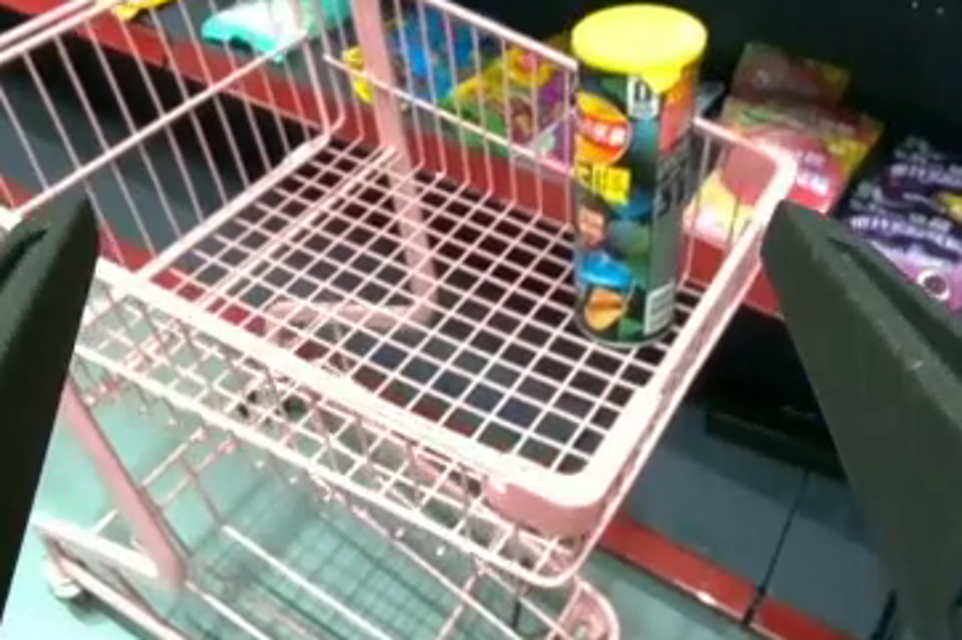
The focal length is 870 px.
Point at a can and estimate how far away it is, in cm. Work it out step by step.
Pixel: (641, 41)
Endpoints: (575, 175), (692, 175)
Size in pixels = 692 − 575 = 117 px
Physical size ≈ 6.7 cm
Depth = focal length × physical size / size in pixels = 870 × 6.7 / 117 = 49.8 cm
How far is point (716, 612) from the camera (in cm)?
102.3
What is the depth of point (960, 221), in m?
0.777
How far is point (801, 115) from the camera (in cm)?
90.3
